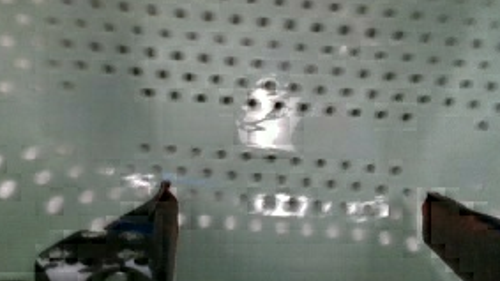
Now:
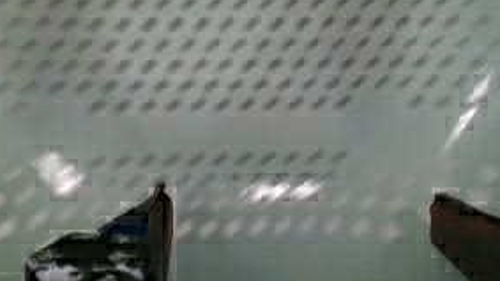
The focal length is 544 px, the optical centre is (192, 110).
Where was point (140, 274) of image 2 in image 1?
on the gripper
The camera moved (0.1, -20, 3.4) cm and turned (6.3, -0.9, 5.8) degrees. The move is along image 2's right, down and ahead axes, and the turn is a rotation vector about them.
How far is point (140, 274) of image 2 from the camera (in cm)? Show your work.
Same point in image 1: it moves with the camera, so can't triangulate
Estimated depth ≈ 10.9 cm
